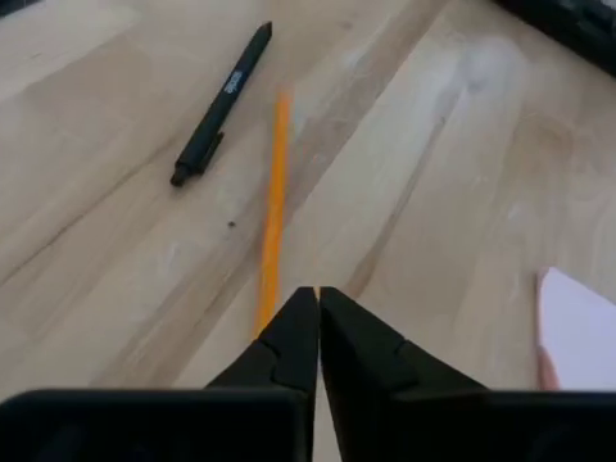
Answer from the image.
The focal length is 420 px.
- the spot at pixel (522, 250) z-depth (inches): 9.8
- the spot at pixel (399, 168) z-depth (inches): 9.8
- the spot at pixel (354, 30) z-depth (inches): 12.2
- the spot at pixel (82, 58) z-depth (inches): 8.2
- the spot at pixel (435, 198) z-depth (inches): 9.7
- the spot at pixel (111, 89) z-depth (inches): 8.1
